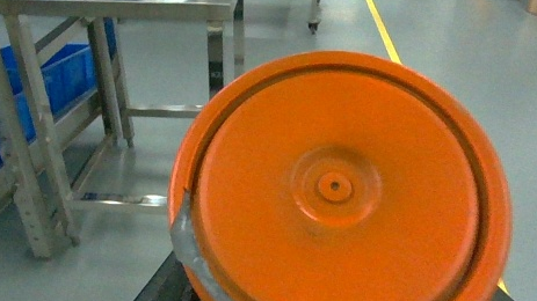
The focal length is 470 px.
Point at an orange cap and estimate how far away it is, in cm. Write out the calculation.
Position in the image: (339, 189)
Edges: (169, 211), (509, 211)
Size in pixels = 509 - 169 = 340 px
Physical size: about 4.8 cm
Depth = focal length * physical size / size in pixels = 470 * 4.8 / 340 = 6.6 cm
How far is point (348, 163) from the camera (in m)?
0.068
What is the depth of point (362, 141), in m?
0.068
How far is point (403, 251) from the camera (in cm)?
6.6
